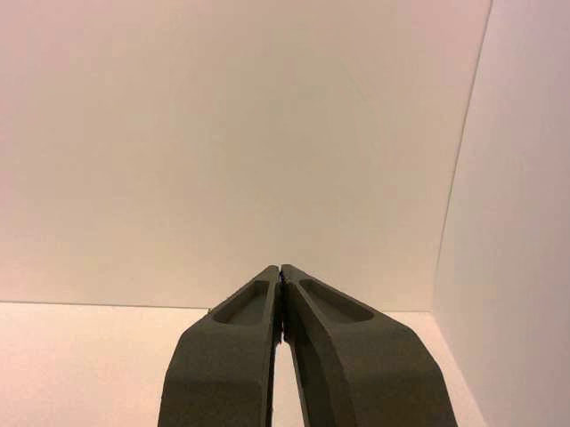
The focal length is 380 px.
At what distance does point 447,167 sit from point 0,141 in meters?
0.691

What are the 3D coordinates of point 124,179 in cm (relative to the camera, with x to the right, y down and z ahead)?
(-25.5, -5.4, 58.3)

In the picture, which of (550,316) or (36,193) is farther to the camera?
(36,193)

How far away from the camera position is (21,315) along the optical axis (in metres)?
0.656

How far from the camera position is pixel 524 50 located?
1.501 ft

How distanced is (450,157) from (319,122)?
0.207m

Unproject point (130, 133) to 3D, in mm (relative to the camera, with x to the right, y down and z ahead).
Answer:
(-232, -120, 553)

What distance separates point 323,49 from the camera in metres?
0.518

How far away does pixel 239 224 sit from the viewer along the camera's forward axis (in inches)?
24.33

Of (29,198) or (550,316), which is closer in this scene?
(550,316)

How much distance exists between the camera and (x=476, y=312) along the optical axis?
55.3 centimetres

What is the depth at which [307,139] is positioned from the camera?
56.5cm

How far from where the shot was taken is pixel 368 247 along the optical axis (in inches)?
25.24

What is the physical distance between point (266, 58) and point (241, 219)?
24.7 centimetres

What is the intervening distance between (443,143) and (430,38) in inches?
5.86

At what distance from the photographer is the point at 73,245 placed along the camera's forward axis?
0.633 meters

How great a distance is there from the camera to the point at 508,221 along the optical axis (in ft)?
1.593

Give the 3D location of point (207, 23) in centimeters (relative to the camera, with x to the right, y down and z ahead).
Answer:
(-10.4, -25.5, 49.8)

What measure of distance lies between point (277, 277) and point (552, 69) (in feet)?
1.452

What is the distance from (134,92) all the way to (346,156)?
1.064ft
